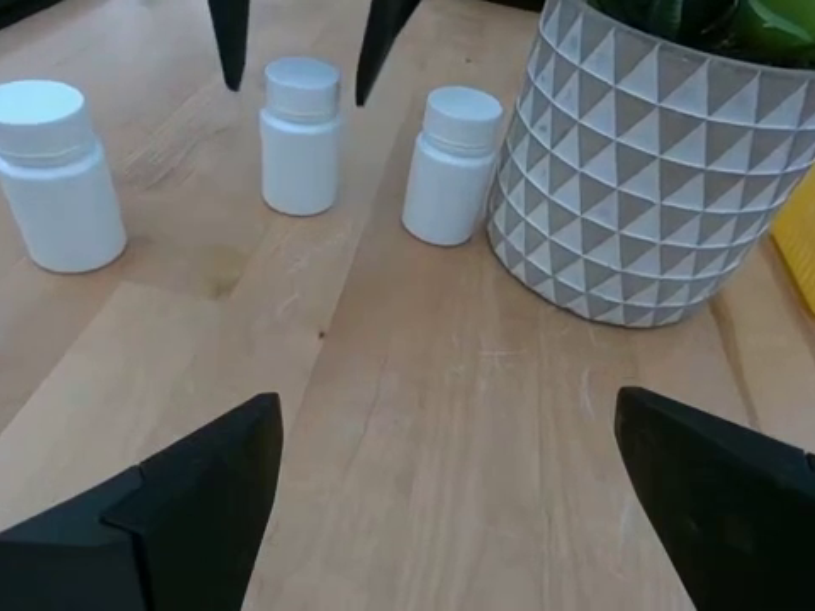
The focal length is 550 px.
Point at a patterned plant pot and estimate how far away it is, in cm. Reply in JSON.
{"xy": [669, 162], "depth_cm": 20.4}
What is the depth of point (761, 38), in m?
0.181
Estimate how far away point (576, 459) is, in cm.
21.1
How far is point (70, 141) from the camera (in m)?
0.206
